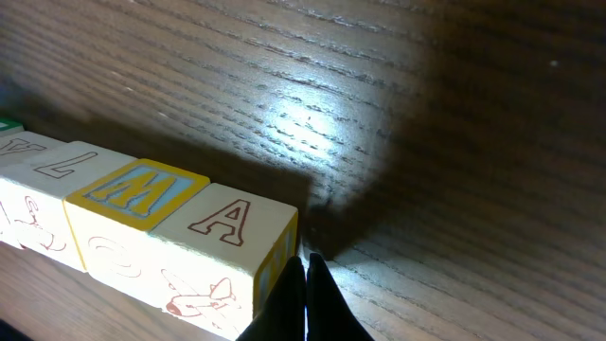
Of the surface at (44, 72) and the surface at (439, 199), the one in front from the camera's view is the surface at (439, 199).
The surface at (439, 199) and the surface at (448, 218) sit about 0.6 centimetres from each other.
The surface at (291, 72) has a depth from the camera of 7.5 centimetres.
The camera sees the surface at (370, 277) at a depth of 9.4 centimetres.
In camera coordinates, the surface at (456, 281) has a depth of 8.4 centimetres.
